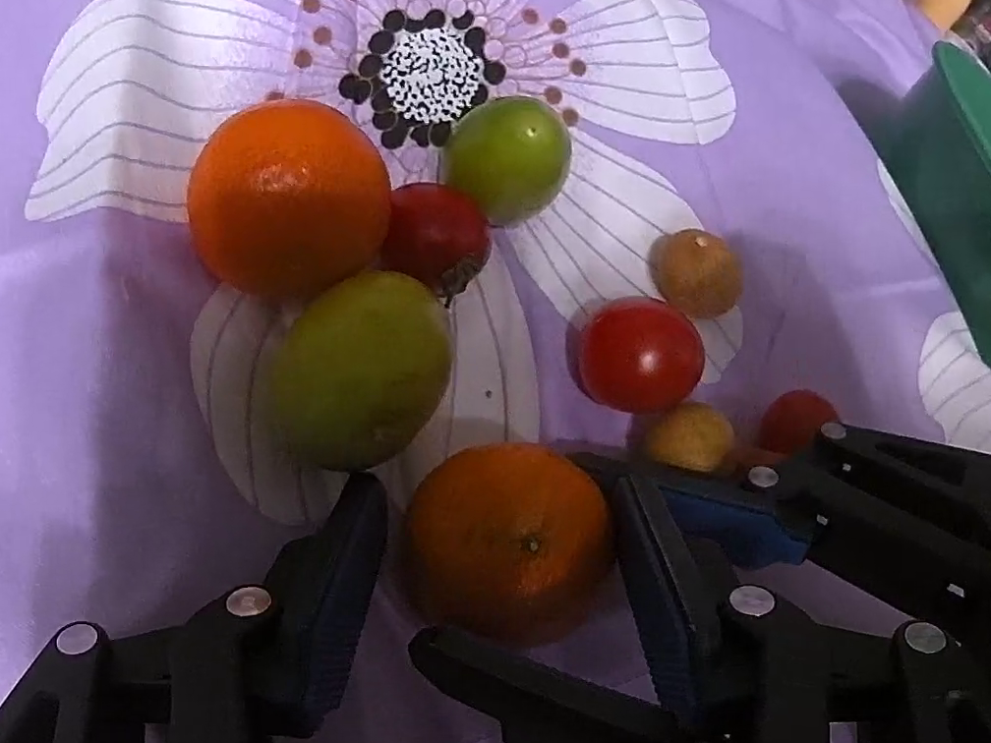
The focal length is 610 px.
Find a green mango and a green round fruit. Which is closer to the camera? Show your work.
Green mango: at (360, 366), depth ≈ 10.8 cm
Green round fruit: at (507, 157), depth ≈ 14.2 cm
Depths: 10.8 < 14.2
Closer: green mango
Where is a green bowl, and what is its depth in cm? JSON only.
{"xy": [989, 226], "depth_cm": 17.4}
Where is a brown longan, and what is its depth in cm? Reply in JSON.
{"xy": [698, 272], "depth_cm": 16.7}
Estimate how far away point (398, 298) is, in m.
0.12
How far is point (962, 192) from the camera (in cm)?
18.7
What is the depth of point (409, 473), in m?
0.13
